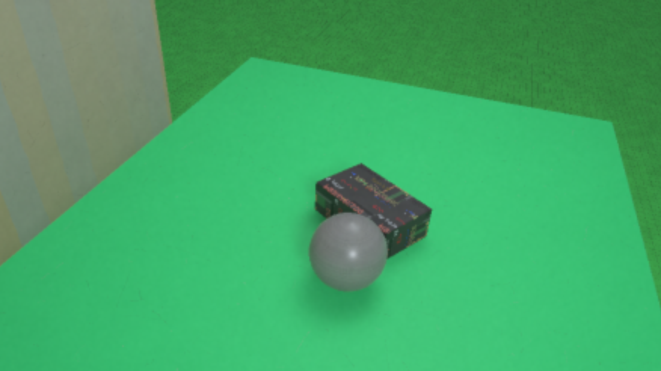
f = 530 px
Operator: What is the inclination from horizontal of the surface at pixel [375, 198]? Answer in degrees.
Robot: 0 degrees.
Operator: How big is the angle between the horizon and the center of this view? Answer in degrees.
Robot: 35 degrees.
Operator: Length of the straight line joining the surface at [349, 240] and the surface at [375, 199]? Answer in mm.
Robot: 111 mm.
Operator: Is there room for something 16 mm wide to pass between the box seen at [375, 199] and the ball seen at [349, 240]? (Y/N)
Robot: N.
